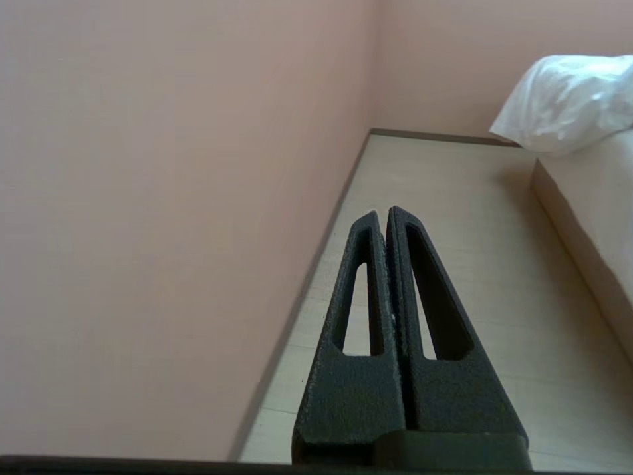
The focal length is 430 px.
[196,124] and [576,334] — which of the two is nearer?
[196,124]

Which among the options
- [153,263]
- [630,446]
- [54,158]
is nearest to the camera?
[54,158]

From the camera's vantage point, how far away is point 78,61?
0.34 metres

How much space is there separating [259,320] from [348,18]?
109.3 cm

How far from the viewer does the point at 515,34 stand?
2245mm

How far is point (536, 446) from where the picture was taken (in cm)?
81.8

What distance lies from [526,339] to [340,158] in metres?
0.90

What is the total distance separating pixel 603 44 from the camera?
2.18m

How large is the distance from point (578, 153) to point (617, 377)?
55.5 centimetres

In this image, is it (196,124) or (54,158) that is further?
(196,124)

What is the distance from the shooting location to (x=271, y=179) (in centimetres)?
84.5

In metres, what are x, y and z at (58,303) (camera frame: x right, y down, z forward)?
(-0.201, 0.052, 0.351)

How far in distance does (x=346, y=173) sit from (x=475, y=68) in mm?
1164

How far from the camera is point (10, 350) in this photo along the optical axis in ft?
1.02

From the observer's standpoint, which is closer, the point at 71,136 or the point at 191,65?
the point at 71,136

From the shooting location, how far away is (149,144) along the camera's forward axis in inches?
17.58

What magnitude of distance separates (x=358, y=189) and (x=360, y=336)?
1.01 meters

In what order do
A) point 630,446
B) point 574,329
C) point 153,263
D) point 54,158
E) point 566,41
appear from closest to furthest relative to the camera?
point 54,158 → point 153,263 → point 630,446 → point 574,329 → point 566,41

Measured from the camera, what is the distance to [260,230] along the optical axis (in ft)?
2.68

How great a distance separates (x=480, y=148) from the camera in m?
2.46

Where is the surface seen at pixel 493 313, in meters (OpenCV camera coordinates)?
(0.498, 0.212, 1.180)

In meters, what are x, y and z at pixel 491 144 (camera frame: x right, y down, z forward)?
(1.040, -0.556, 2.515)

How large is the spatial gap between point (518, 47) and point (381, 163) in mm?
995
